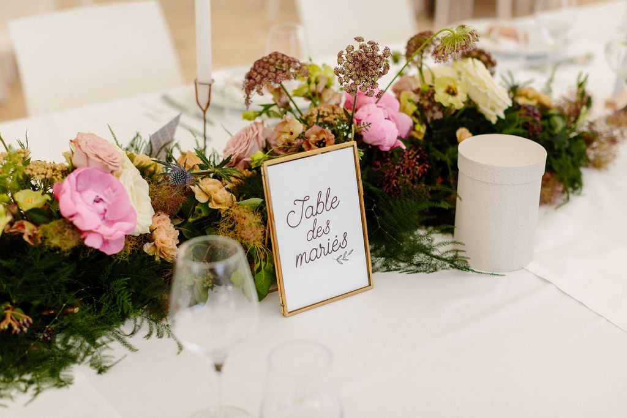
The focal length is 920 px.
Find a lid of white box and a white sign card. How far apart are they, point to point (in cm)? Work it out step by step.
Lid of white box: at (501, 158), depth ≈ 112.0 cm
White sign card: at (317, 226), depth ≈ 107.0 cm
Gap across the image ≈ 23.9 cm
Depth gap = 112.0 - 107.0 = 5.0 cm
Straight-line distance = √(gap across the image² + depth gap²) = √(23.9² + 5.0²) = 24.4 cm
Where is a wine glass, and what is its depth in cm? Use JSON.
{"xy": [288, 41], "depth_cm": 132.2}
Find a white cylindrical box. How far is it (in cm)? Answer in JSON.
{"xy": [498, 200], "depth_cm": 110.4}
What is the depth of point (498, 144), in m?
1.151
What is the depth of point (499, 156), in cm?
112.4
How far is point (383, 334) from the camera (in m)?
1.039
